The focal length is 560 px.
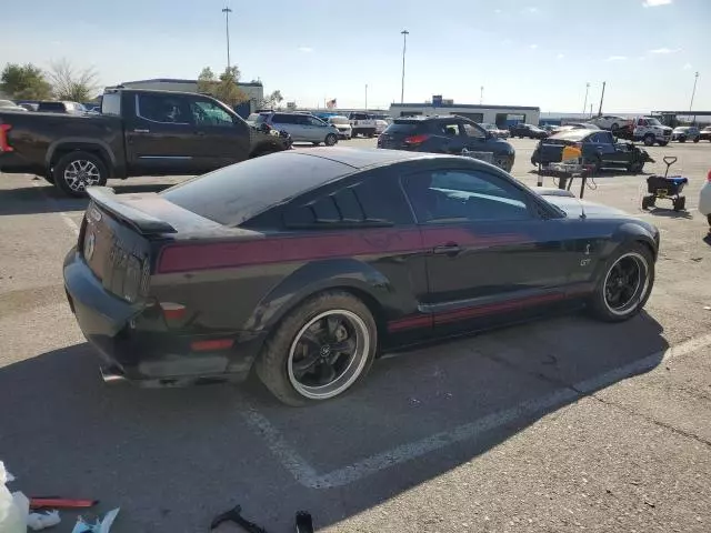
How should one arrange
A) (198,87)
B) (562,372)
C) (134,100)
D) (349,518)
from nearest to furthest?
(349,518) < (562,372) < (134,100) < (198,87)

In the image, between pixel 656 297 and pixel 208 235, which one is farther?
pixel 656 297

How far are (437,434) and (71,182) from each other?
8.45 meters

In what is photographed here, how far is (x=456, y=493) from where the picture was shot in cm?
259

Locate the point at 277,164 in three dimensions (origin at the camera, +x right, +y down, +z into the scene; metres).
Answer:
(-0.53, -0.69, 3.81)

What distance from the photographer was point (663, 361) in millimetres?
4098

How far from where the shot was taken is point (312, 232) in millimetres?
3107

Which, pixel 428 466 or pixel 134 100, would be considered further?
pixel 134 100

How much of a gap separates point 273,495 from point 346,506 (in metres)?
0.33

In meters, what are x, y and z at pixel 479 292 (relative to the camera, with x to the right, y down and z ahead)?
(0.83, 0.18, 3.78)

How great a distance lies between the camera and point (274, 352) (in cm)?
300

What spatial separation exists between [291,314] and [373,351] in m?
0.64

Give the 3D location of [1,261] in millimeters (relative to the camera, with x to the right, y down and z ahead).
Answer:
(-3650, -52, 5781)

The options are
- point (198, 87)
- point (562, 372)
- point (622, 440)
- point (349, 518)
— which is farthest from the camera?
point (198, 87)

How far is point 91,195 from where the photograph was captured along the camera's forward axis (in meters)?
3.51

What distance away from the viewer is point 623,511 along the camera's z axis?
8.23ft

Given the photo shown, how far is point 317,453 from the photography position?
2838 mm

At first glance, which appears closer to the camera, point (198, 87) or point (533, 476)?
point (533, 476)

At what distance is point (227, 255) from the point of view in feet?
9.16

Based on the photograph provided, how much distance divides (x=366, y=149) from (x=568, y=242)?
168cm

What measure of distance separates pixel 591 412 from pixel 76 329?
3582 mm

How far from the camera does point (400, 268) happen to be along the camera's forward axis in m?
3.36

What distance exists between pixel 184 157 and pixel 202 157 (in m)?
0.36
